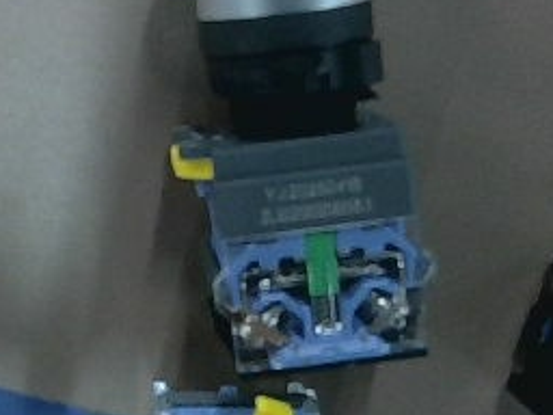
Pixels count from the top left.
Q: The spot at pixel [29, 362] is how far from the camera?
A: 19.1 centimeters
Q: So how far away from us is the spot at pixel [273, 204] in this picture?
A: 16.3 centimeters
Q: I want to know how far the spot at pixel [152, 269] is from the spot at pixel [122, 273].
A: 0.6 centimeters
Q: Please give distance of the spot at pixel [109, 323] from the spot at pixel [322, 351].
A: 4.5 centimeters
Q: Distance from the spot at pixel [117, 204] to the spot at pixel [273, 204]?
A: 3.9 centimeters
